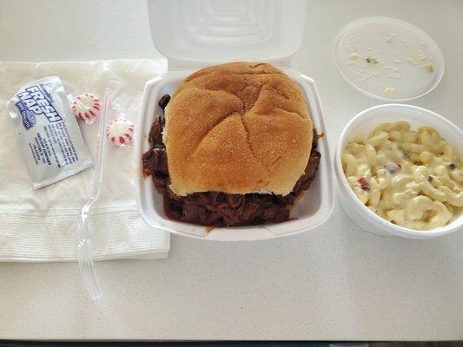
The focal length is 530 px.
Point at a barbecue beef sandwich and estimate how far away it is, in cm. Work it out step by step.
Position in the image: (233, 146)
Endpoints: (163, 196), (304, 97)
Span in pixels = sqrt((304 - 163)**2 + (196 - 97)**2) = 172 px
Real span ~ 11.5 cm
Depth = focal length * real span / span in pixels = 530 * 11.5 / 172 = 35.4 cm
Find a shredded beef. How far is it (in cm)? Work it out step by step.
Position in the image: (215, 199)
Endpoints: (144, 173), (290, 206)
Span in pixels = sqrt((290 - 144)**2 + (206 - 173)**2) = 150 px
Real span ~ 10.2 cm
Depth = focal length * real span / span in pixels = 530 * 10.2 / 150 = 36.0 cm
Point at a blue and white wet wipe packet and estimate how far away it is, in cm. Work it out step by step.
Position in the image: (48, 132)
Endpoints: (33, 81), (62, 179)
Span in pixels = sqrt((62 - 33)**2 + (179 - 81)**2) = 102 px
Real span ~ 8.0 cm
Depth = focal length * real span / span in pixels = 530 * 8.0 / 102 = 41.6 cm
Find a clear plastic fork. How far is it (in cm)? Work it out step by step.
Position in the image: (85, 214)
Endpoints: (90, 297), (106, 89)
Span in pixels = sqrt((106 - 90)**2 + (297 - 89)**2) = 209 px
Real span ~ 15.3 cm
Depth = focal length * real span / span in pixels = 530 * 15.3 / 209 = 38.8 cm
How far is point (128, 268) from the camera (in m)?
0.395
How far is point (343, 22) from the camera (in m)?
0.526
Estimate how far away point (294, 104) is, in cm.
36.8
